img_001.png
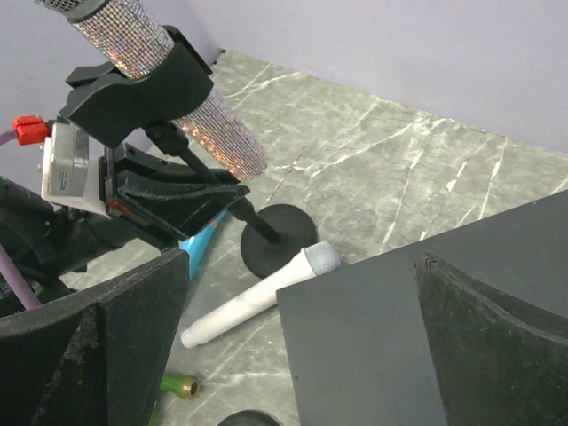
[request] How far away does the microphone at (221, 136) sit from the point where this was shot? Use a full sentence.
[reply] The image puts the microphone at (221, 136) at a depth of 31.1 cm.
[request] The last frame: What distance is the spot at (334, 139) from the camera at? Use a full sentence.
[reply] The depth of the spot at (334, 139) is 57.6 cm.
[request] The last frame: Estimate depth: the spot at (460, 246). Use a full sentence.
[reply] Looking through the camera, the spot at (460, 246) is about 39.2 cm away.
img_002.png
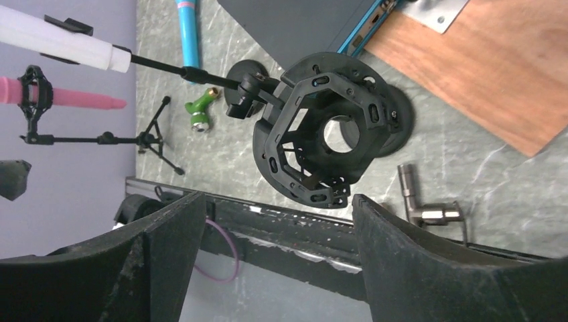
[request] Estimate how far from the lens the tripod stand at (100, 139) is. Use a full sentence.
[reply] The camera is separated from the tripod stand at (100, 139) by 61.9 cm.
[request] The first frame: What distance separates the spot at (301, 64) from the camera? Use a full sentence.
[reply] The spot at (301, 64) has a depth from the camera of 64.1 cm.
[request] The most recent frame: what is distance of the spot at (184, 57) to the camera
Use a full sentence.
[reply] The estimated depth of the spot at (184, 57) from the camera is 64.3 cm.
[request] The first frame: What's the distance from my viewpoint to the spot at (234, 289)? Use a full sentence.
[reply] The depth of the spot at (234, 289) is 54.5 cm.
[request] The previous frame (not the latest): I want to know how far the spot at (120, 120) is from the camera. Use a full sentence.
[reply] Looking through the camera, the spot at (120, 120) is about 27.3 cm away.
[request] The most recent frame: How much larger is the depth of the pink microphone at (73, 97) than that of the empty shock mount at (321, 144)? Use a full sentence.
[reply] Relative to the empty shock mount at (321, 144), the pink microphone at (73, 97) is further back by 33.0 cm.
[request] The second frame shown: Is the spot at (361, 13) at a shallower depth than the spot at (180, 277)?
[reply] No
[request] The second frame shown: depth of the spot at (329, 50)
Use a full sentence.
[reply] Relative to the camera, the spot at (329, 50) sits at a depth of 40.9 cm.
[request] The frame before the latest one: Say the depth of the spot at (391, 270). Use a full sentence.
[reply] Along the camera's viewing axis, the spot at (391, 270) is 41.3 cm out.
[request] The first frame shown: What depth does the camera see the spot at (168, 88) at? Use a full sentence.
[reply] The estimated depth of the spot at (168, 88) from the camera is 26.3 cm.
